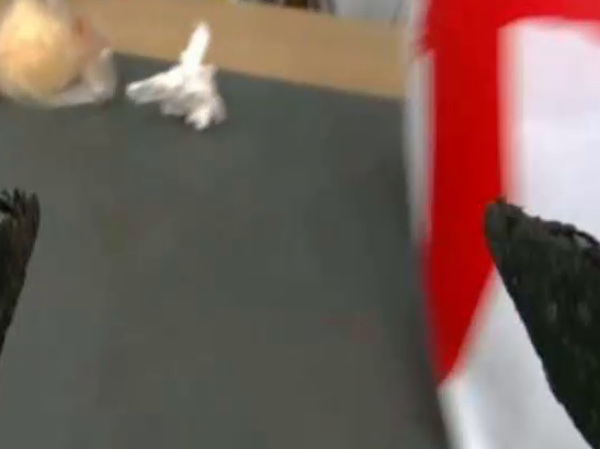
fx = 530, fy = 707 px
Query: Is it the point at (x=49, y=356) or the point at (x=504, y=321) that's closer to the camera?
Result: The point at (x=504, y=321).
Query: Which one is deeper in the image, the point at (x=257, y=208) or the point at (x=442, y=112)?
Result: The point at (x=257, y=208).
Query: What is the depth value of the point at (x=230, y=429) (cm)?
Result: 22.0 cm.
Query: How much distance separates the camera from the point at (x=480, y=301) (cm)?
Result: 19.7 cm.
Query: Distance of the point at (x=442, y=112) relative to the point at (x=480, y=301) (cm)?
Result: 5.3 cm.
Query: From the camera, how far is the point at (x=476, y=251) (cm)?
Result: 19.6 cm.
